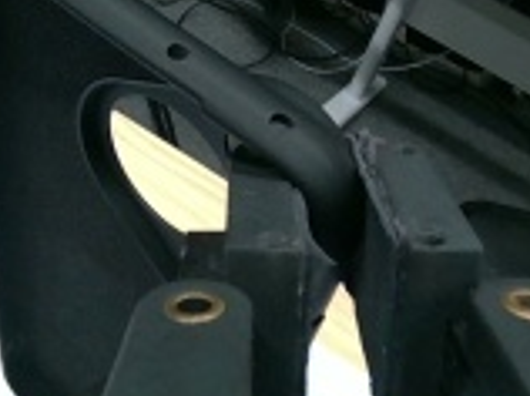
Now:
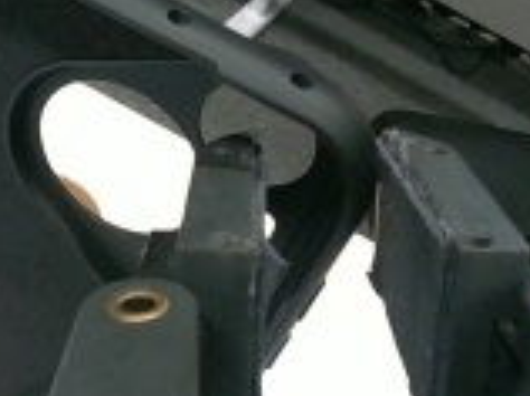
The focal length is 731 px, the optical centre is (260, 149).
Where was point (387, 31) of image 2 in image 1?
[476, 117]
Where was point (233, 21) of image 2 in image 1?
[330, 104]
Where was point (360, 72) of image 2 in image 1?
[449, 155]
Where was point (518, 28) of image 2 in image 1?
out of view
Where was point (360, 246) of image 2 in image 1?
hidden
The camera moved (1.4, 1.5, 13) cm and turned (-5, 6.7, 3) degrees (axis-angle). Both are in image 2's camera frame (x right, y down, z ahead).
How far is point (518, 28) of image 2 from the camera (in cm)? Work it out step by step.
Same point in image 1: out of view, so can't triangulate
Estimated depth: about 147.1 cm
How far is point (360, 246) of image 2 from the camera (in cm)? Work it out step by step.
Same point in image 1: hidden, so can't triangulate
Estimated depth: about 34.0 cm
